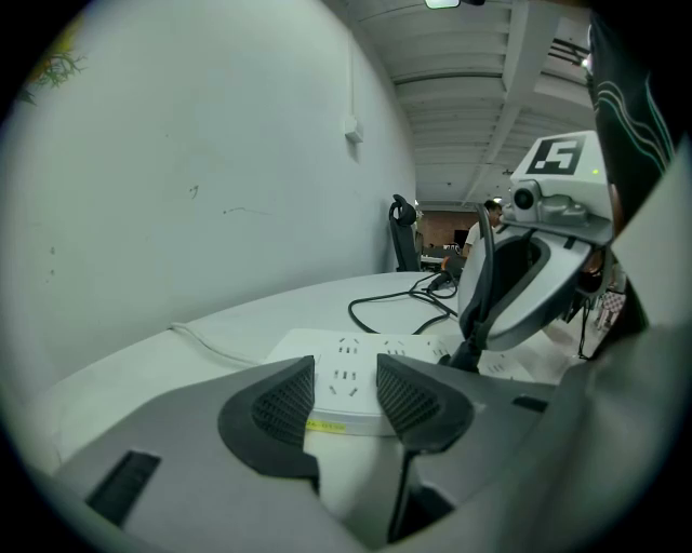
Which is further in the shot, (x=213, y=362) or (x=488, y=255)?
(x=213, y=362)

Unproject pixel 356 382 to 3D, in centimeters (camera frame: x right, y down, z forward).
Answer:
(0.6, 7.5, 10.2)

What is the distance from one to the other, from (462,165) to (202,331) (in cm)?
425.2

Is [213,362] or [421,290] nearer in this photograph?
[213,362]

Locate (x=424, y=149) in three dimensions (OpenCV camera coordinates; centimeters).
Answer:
(141.7, -234.5, 239.7)

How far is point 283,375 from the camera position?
0.072m

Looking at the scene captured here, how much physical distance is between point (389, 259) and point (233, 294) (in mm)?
1092

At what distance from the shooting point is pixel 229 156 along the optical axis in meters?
0.229

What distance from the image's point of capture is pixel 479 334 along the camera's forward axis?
0.075m

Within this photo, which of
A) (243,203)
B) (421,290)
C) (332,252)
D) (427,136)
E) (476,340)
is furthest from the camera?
(427,136)

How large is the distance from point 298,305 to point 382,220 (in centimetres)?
84.9

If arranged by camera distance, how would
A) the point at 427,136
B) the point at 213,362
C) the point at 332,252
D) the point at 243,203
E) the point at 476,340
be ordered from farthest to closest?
the point at 427,136 → the point at 332,252 → the point at 243,203 → the point at 213,362 → the point at 476,340

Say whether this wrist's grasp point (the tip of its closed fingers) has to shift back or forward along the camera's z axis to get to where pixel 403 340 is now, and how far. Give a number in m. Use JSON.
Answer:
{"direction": "forward", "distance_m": 0.020}

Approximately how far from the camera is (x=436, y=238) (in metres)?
3.644

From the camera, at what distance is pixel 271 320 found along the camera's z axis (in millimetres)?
235

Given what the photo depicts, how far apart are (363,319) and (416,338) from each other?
0.128m

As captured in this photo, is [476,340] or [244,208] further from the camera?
[244,208]

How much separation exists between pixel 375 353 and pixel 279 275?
1.075ft

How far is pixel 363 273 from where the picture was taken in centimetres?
82.1

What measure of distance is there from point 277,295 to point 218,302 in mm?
120

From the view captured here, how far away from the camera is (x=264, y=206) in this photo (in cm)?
32.0

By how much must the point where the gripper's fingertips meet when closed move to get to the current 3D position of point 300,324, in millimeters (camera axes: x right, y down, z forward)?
(-78, 18, 119)

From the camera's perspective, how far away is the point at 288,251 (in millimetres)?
397

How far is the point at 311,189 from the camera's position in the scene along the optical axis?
1.441 feet

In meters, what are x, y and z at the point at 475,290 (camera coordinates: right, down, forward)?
(0.087, 0.009, 0.094)

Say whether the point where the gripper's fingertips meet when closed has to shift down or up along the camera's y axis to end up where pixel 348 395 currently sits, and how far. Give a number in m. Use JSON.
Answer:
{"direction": "down", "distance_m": 0.028}

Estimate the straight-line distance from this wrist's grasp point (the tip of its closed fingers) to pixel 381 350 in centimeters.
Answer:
2.5
